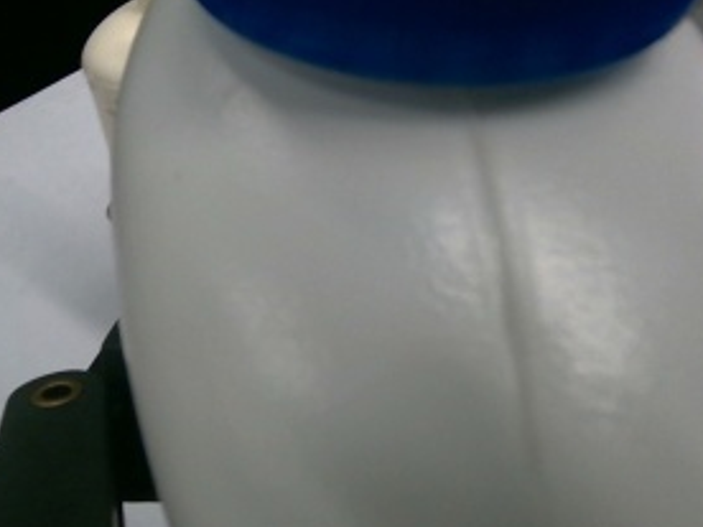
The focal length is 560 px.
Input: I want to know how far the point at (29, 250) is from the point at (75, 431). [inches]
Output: Approximately 14.7 inches.
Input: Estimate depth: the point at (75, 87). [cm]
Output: Estimated at 51.3 centimetres.
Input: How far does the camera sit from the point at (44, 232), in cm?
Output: I'd estimate 39.1 centimetres.
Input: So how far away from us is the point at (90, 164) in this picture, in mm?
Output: That's 443 millimetres.
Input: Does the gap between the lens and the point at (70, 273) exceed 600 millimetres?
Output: No.
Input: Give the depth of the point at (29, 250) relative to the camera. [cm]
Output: Approximately 37.8 centimetres.
